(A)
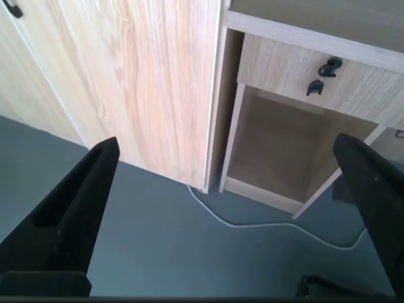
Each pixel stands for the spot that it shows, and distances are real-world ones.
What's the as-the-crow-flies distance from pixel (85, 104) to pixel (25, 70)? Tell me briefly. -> Around 166 mm, point to point.
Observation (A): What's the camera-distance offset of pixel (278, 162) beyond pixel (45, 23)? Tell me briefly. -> 399 mm.
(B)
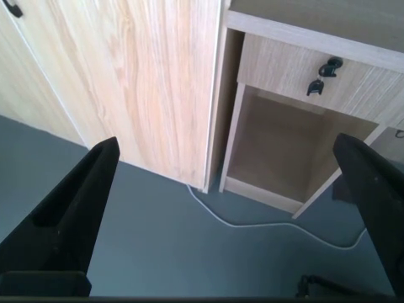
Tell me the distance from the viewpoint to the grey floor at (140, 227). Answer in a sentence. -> That's 918 mm.
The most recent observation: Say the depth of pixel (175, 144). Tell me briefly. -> Depth: 735 mm.
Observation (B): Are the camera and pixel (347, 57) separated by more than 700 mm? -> No.
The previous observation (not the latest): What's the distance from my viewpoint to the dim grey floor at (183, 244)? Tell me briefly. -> About 897 mm from the camera.
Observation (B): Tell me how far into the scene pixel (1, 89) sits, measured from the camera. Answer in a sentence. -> The camera is 842 mm from pixel (1, 89).
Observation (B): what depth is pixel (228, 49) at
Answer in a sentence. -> I'd estimate 470 mm.
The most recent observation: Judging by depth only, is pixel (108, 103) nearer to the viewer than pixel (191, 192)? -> Yes.
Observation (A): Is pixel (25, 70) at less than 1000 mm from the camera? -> Yes.
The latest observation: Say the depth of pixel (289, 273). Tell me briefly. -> Maybe 867 mm.
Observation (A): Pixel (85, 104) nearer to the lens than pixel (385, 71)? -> No.
